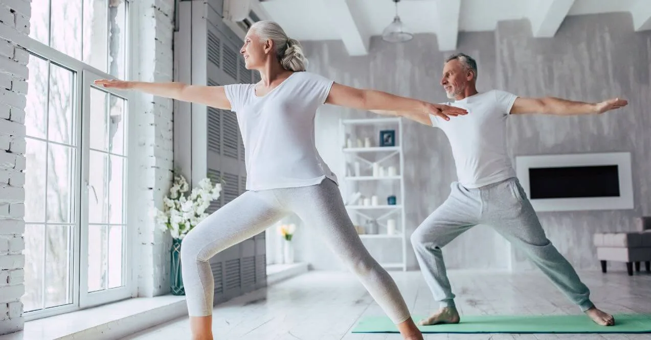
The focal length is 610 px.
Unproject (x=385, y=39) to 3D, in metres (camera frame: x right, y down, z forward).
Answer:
(0.64, -1.38, 6.44)

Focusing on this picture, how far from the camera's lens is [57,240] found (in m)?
3.37

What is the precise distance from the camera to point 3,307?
106 inches

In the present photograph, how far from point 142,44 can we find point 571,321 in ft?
10.7

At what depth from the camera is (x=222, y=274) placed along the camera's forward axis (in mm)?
4715

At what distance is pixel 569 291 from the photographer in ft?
9.93

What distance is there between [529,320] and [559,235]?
179 inches

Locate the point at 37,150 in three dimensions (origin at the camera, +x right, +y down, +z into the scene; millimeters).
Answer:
(-1516, -101, 3215)

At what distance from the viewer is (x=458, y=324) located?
3.19 metres

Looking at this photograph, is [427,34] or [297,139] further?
[427,34]

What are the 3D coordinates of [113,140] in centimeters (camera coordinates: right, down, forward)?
(-140, -19, 403)

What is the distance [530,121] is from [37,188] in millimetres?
6110

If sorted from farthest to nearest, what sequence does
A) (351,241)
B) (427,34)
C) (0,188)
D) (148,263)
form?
1. (427,34)
2. (148,263)
3. (0,188)
4. (351,241)

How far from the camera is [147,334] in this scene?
3.15 m

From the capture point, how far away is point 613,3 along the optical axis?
744cm

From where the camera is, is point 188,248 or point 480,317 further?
point 480,317

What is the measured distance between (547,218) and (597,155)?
0.98 metres

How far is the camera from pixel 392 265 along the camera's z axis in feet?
25.0

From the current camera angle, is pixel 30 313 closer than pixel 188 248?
No

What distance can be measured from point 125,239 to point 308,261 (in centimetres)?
447

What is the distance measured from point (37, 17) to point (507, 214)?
2.64m

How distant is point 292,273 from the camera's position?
7.19 metres

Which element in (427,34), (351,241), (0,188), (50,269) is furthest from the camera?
(427,34)
